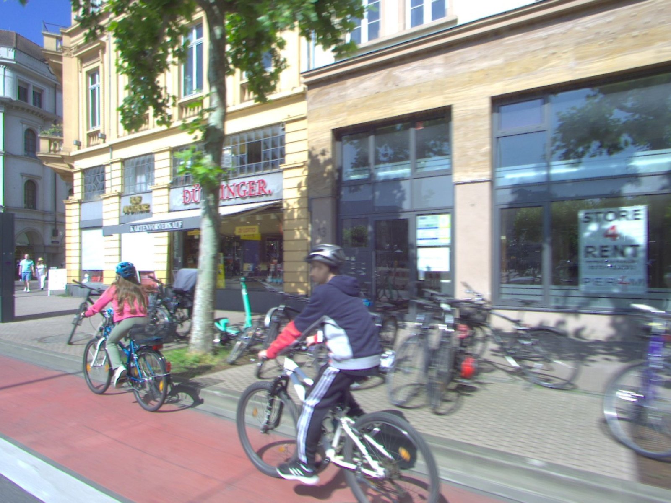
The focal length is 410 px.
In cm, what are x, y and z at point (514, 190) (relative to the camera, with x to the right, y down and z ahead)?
(359, -116, 813)

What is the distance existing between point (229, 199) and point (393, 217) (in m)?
5.53

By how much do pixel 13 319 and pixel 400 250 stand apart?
11329 millimetres

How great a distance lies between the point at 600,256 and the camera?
7.32m

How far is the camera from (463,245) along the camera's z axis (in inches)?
332

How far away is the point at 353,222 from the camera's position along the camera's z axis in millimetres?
12332

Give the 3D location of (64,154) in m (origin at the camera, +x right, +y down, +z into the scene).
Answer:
(-11.29, -3.91, 17.65)

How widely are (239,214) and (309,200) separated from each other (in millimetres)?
2616

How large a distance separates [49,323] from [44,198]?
30.6 m

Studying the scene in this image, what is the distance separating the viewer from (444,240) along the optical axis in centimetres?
892

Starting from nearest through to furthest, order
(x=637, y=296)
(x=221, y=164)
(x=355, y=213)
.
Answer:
1. (x=221, y=164)
2. (x=637, y=296)
3. (x=355, y=213)

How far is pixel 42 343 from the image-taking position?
7537 mm

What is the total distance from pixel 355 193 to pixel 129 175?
1028 centimetres

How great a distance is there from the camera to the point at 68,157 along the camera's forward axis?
1778 cm

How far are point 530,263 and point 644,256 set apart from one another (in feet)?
29.8

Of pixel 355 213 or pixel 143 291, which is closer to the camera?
pixel 143 291

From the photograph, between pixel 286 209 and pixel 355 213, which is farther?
pixel 286 209

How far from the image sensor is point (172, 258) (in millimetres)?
14172

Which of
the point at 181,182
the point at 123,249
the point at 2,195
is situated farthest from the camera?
the point at 2,195

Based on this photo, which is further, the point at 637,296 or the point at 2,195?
the point at 2,195

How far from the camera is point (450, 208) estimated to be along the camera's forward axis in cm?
882

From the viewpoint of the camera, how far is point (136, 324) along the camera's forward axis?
439 cm

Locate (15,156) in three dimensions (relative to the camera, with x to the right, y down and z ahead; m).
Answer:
(-24.35, -6.99, 32.40)
